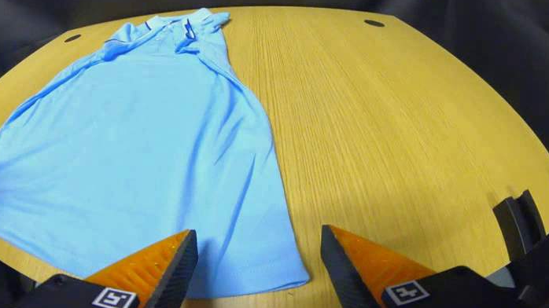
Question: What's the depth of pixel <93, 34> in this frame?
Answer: Around 47.3 cm.

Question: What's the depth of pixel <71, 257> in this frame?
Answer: Looks like 13.0 cm.

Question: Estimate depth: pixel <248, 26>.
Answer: It's about 45.8 cm away.

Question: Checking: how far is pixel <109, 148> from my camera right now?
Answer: Roughly 21.1 cm from the viewpoint.

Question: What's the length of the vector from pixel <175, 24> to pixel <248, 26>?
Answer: Roughly 16.0 cm.

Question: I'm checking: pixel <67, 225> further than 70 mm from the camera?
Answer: Yes

